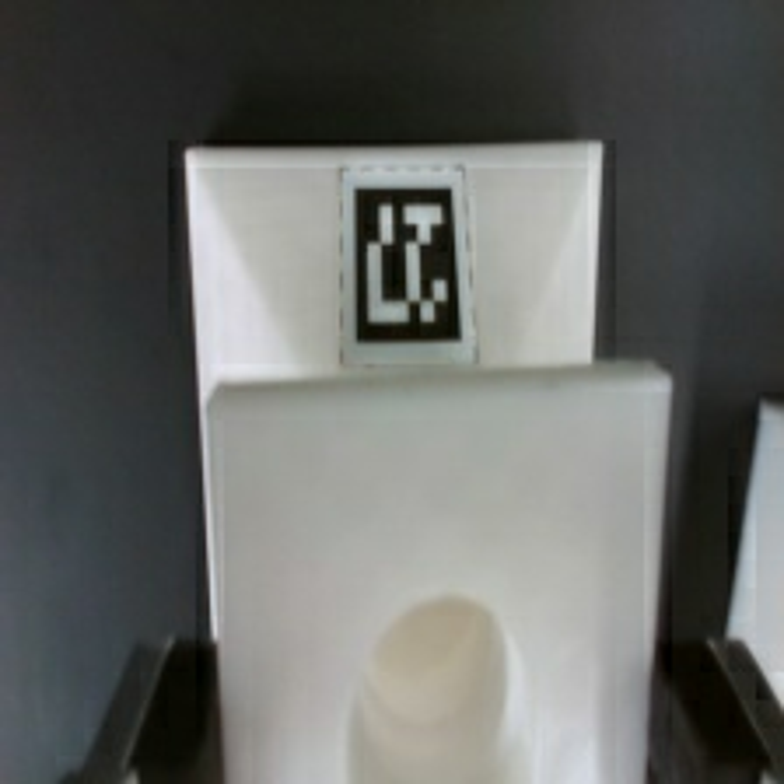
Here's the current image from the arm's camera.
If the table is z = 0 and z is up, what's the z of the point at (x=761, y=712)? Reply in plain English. Measured up from the table, the point at (x=761, y=712) is at 67 millimetres.
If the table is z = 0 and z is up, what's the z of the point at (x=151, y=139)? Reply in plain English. Relative to the table, the height of the point at (x=151, y=139) is 0 millimetres.
